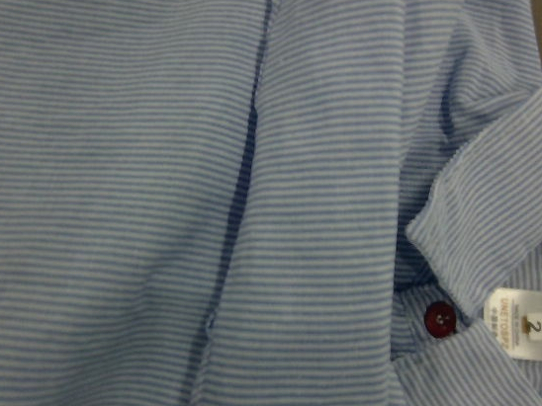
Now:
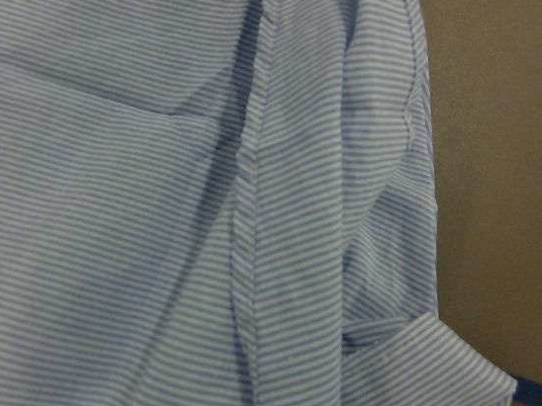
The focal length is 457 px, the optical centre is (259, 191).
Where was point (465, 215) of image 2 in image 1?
out of view
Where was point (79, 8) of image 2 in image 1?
out of view
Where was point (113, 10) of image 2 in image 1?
out of view
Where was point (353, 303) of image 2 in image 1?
[478, 86]
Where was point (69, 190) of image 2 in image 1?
[180, 17]
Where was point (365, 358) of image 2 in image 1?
[502, 130]
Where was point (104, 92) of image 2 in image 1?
out of view
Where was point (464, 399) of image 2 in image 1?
out of view
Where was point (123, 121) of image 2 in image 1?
out of view
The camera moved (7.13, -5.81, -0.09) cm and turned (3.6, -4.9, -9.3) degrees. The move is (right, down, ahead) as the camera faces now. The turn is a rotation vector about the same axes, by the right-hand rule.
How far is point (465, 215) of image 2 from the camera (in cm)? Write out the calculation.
In image 1: out of view, so can't triangulate
Depth by eye ≈ 19.5 cm
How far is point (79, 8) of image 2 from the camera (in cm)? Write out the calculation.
In image 1: out of view, so can't triangulate
Depth by eye ≈ 20.3 cm
